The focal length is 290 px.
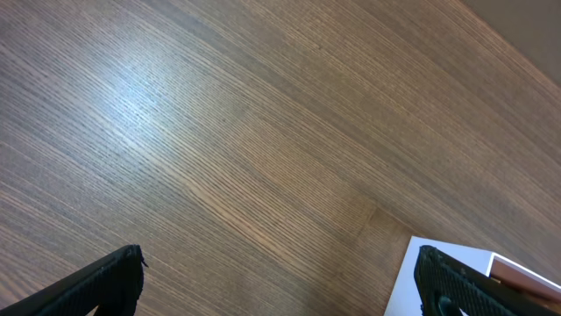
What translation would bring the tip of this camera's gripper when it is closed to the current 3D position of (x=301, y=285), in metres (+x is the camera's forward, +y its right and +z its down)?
(0.168, 0.019, 0.084)

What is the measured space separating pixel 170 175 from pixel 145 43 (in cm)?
12.7

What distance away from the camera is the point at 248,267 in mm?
256

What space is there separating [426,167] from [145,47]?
1.022ft

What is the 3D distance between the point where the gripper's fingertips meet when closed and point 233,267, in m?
0.175

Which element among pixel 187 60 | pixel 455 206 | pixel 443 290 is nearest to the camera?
pixel 443 290

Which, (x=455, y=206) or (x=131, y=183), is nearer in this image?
(x=131, y=183)

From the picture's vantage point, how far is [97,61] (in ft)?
0.837

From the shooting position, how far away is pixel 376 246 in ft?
0.934

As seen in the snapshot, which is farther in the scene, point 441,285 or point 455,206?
point 455,206

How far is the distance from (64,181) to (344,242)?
0.255 m

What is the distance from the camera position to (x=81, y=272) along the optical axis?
0.236 feet

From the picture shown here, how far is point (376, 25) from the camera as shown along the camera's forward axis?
1.066 ft

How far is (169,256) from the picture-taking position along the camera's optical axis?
9.59 inches

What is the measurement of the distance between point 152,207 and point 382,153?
232 mm

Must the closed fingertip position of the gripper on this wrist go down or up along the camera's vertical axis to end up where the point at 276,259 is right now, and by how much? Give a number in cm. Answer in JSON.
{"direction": "down", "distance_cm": 5.9}

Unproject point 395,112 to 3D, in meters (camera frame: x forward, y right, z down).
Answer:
(0.313, 0.126, -0.051)

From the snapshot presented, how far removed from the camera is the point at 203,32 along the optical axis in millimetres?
280

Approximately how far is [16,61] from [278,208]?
0.260m

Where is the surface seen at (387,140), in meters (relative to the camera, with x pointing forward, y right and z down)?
(0.305, 0.115, -0.019)

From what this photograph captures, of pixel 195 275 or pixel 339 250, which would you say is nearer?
pixel 195 275

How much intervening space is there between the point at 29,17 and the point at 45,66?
0.152 feet

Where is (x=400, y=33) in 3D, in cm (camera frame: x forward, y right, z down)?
(33.0, 13.9, -14.6)

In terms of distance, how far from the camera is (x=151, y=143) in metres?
0.254

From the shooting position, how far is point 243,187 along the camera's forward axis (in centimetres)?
26.6

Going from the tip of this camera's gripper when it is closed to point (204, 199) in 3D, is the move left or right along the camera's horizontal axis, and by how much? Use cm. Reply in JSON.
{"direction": "left", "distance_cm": 6.8}

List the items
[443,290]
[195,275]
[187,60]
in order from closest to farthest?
1. [443,290]
2. [195,275]
3. [187,60]
